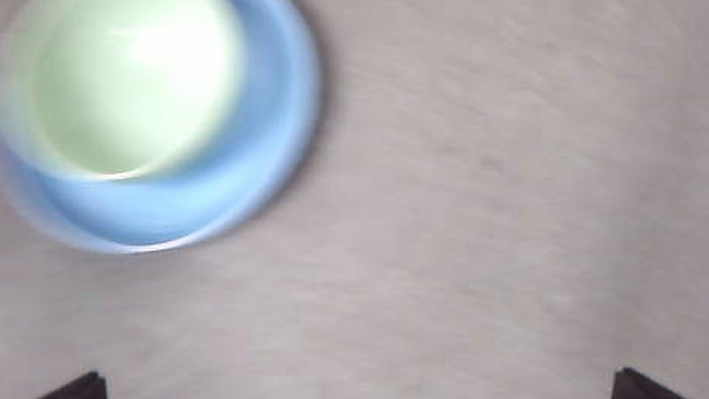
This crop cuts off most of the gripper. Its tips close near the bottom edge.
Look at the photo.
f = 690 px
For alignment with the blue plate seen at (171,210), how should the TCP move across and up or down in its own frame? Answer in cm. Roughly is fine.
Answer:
11 centimeters left / 7 centimeters down
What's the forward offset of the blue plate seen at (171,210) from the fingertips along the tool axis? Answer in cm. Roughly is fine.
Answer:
29 centimeters
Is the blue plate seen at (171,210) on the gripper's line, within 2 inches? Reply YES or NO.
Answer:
NO
